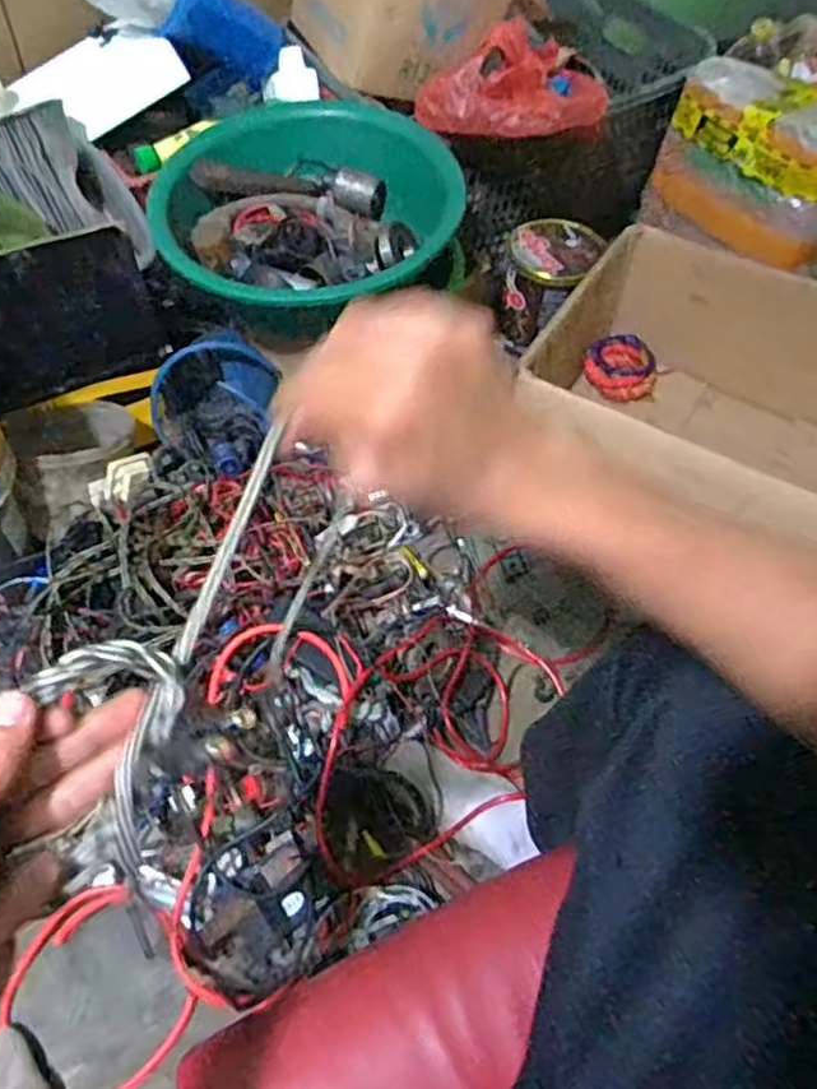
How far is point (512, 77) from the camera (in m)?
0.933
